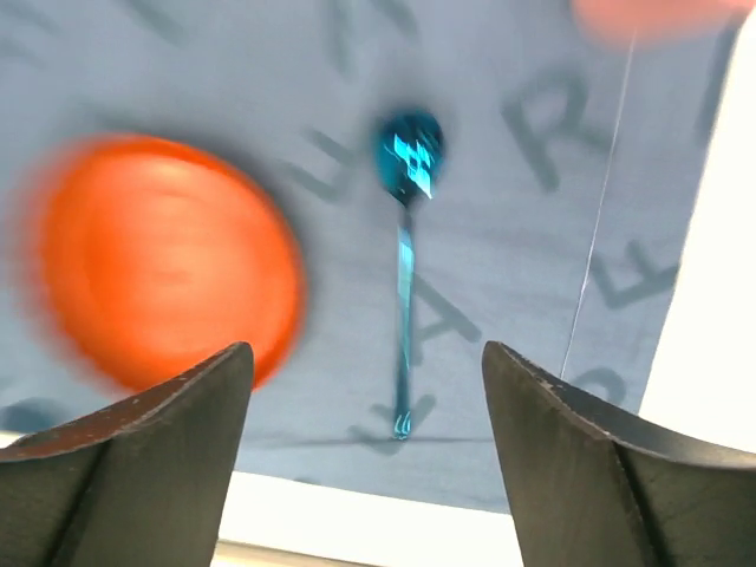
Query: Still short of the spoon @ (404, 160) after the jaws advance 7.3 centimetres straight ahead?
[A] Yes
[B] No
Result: [A]
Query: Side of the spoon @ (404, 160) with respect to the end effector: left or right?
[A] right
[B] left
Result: [A]
